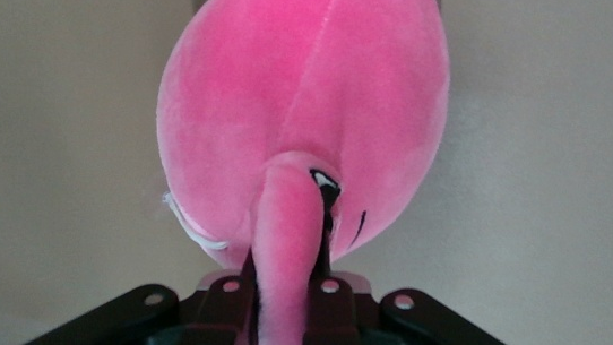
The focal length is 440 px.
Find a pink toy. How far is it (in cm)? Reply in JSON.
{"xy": [307, 77], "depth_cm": 15.6}
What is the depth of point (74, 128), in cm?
36.0
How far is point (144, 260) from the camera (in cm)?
41.8
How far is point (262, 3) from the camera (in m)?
0.165
